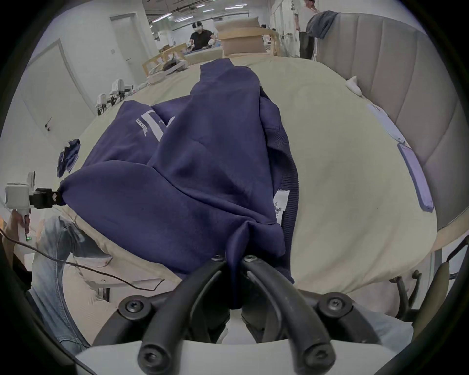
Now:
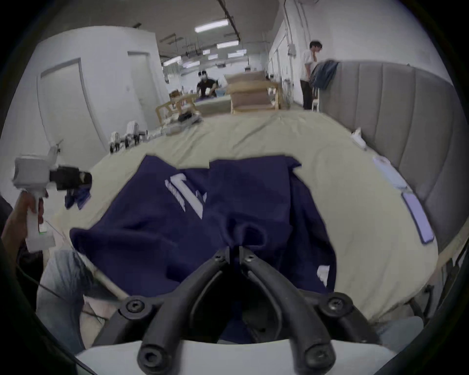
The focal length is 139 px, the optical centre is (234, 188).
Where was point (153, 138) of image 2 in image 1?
[137, 90]
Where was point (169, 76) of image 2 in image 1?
[159, 33]
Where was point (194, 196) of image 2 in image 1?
[156, 124]
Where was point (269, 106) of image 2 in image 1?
[264, 54]
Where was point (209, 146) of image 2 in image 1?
[186, 85]
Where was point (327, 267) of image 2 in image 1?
[290, 191]
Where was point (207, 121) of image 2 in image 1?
[192, 67]
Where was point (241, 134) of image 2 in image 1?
hidden
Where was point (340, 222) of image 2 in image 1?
[315, 147]
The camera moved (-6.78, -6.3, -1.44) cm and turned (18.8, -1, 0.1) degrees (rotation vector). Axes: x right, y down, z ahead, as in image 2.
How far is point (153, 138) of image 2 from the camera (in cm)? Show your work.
Match in image 1: (137, 90)
Lens distortion: too large to triangulate
Depth ≈ 83.4 cm
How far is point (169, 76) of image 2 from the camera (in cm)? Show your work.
Match in image 1: (159, 33)
Lens distortion: too large to triangulate
Depth ≈ 527.3 cm
